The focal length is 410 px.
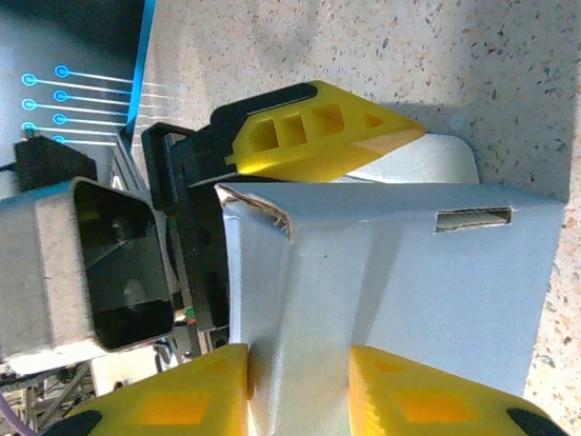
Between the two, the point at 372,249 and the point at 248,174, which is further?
the point at 248,174

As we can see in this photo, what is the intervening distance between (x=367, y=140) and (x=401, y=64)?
0.10 m

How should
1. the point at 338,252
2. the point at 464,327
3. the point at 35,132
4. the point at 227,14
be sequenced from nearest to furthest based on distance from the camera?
the point at 338,252 < the point at 464,327 < the point at 227,14 < the point at 35,132

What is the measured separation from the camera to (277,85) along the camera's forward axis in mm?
303

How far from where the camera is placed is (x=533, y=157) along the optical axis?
0.531ft

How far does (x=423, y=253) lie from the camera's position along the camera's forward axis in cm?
10.3

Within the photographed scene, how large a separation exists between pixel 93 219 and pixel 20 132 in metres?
0.61

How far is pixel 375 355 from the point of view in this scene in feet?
0.27

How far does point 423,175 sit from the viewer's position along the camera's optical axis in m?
0.20

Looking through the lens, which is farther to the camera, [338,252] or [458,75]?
[458,75]

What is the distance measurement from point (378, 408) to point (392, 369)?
0.046 ft

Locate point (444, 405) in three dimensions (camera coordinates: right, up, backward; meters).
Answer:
(0.026, -0.031, -0.068)

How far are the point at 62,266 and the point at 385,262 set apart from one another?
0.238 ft

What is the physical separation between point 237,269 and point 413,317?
0.150 ft

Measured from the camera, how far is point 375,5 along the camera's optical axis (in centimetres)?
22.5

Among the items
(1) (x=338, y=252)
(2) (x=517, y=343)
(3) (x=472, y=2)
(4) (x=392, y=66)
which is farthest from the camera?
(4) (x=392, y=66)

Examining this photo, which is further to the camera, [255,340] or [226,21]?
[226,21]

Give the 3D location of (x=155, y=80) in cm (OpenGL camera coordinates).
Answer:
(-17.2, 17.5, -52.2)

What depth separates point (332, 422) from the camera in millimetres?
93

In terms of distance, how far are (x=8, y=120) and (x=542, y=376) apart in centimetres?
68.2

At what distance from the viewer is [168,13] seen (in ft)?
1.56

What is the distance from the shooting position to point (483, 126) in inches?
7.00

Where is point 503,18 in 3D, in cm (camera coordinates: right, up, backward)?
(8.9, 8.3, -16.8)
